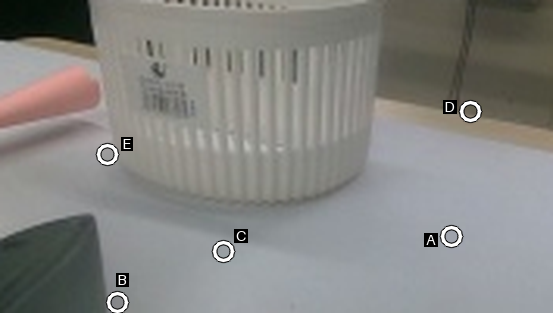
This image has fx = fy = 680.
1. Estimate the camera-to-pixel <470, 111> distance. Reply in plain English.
Depth: 156.1 centimetres.
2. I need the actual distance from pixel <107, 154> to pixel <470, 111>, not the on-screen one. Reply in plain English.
I'd say 127.4 centimetres.
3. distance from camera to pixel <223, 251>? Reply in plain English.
Maybe 31.2 centimetres.
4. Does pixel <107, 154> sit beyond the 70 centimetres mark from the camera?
No
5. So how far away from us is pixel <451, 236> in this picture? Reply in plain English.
31.9 centimetres, roughly.
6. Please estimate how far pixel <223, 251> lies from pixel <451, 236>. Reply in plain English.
Looks like 10.8 centimetres.
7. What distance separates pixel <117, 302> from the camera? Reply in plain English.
It's roughly 28.0 centimetres from the lens.
